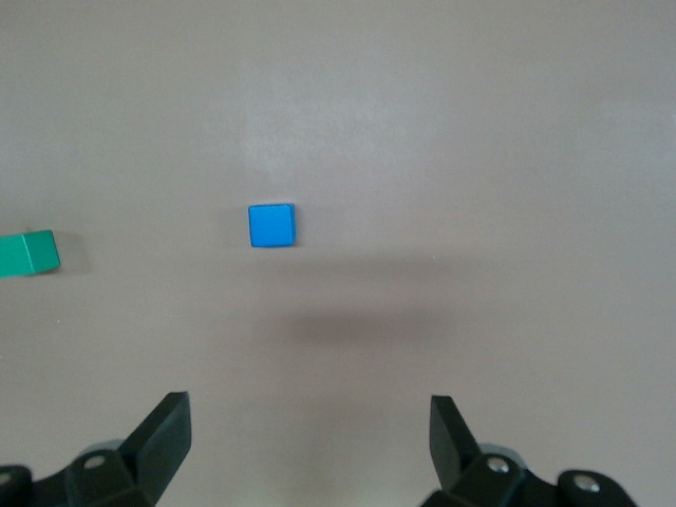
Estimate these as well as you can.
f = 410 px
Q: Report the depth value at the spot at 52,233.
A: 53.3cm.
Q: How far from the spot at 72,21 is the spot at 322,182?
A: 35.8cm.
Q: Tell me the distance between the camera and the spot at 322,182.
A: 52.4cm.
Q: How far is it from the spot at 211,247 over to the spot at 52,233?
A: 21.1cm.
